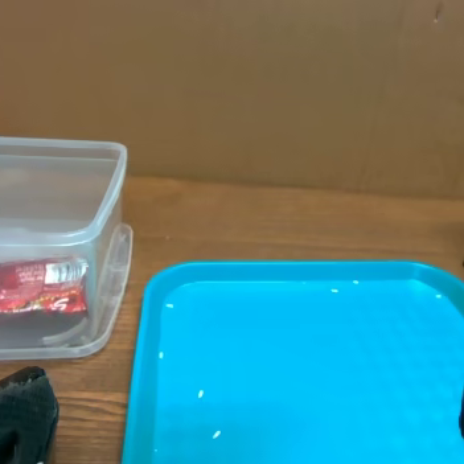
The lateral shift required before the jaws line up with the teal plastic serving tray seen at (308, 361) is 0.038 metres right.
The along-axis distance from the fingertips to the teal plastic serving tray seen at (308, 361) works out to 0.183 metres.
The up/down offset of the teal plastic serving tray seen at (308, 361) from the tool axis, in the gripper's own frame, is 0.156 metres down.
